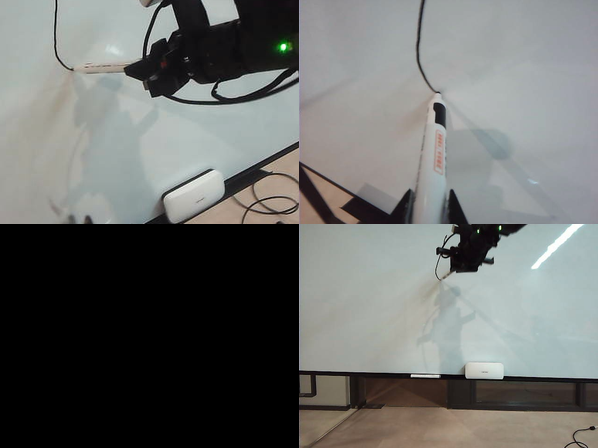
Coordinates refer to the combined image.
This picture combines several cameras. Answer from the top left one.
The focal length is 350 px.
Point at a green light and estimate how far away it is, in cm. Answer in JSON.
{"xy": [282, 46], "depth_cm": 29.5}
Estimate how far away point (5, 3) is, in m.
0.459
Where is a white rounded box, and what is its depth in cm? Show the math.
Pixel: (194, 195)
Edges: (164, 212), (223, 180)
Span in the image = sqrt((223 - 164)**2 + (212 - 180)**2) = 67 px
Real span ~ 13.3 cm
Depth = focal length * real span / span in the image = 350 * 13.3 / 67 = 69.5 cm
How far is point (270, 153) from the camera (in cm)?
75.3
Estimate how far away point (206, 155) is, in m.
0.680
